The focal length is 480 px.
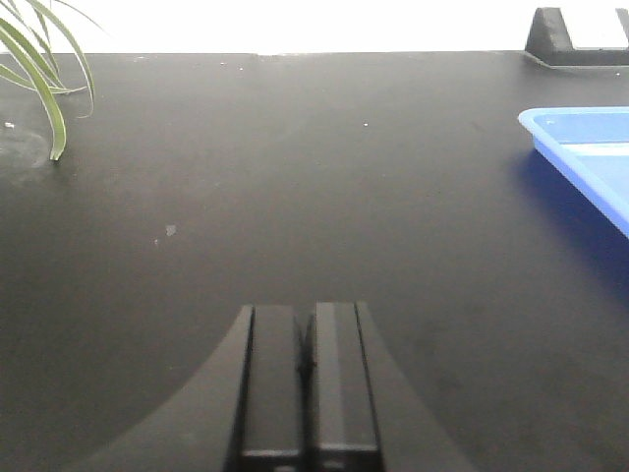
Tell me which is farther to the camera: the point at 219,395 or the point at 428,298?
the point at 428,298

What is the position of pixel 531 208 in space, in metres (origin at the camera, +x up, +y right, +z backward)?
(0.005, 0.190, -0.409)

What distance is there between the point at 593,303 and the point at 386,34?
0.597 m

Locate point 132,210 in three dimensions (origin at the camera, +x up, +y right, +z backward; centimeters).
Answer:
(0.3, -14.2, -40.1)

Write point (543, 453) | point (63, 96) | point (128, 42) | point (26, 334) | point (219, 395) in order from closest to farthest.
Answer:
point (219, 395) → point (543, 453) → point (26, 334) → point (63, 96) → point (128, 42)

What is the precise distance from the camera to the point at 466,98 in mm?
624

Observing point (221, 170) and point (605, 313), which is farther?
point (221, 170)

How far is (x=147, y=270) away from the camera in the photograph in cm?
33.9

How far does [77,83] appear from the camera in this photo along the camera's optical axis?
66.4 centimetres

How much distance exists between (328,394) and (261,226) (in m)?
0.304

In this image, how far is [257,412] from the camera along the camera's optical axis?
82 millimetres

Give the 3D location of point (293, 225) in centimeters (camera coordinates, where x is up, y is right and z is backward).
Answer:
(-0.9, -0.8, -38.6)

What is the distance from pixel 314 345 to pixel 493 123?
0.527 meters

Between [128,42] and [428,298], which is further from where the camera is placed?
[128,42]

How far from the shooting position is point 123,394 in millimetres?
257

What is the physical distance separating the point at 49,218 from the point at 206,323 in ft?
0.597

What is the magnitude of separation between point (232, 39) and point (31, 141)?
0.380m

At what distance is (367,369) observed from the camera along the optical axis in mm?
90

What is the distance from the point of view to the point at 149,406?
0.250 meters

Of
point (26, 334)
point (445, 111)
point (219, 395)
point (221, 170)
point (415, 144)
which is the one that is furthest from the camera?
point (445, 111)

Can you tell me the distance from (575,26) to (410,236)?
603mm

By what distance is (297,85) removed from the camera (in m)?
0.665

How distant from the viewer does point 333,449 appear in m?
0.072
